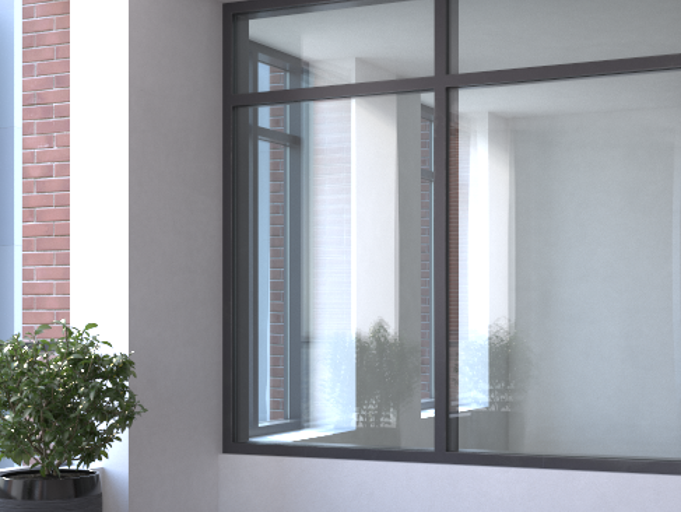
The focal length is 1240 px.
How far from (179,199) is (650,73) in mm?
2412

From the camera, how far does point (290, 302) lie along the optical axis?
6517mm

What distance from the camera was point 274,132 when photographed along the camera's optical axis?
662cm

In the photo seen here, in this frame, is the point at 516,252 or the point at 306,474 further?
the point at 306,474

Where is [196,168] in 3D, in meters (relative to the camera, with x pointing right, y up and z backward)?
(-0.74, 0.45, -6.52)

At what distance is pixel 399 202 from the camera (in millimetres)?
6245

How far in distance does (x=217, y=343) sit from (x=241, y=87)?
1367 mm

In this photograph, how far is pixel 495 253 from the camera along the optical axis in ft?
19.6

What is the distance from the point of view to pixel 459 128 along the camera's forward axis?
611 centimetres

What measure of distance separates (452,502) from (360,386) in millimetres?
774

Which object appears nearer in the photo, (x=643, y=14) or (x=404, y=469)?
(x=643, y=14)

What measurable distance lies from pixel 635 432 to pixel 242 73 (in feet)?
9.26

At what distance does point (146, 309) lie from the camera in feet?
20.1

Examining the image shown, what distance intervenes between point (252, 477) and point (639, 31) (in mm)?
2976

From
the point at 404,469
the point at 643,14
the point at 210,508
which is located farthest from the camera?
the point at 210,508

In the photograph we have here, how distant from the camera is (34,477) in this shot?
5246 mm

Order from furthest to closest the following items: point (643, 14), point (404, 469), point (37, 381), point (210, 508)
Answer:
point (210, 508)
point (404, 469)
point (643, 14)
point (37, 381)

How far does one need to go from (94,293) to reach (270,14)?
1.76 meters

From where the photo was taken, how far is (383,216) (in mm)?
6282

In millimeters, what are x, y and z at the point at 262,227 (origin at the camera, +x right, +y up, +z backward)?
(-409, 148, -6623)

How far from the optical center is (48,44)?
6.31 metres

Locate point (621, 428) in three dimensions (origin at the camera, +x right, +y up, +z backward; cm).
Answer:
(130, -80, -563)
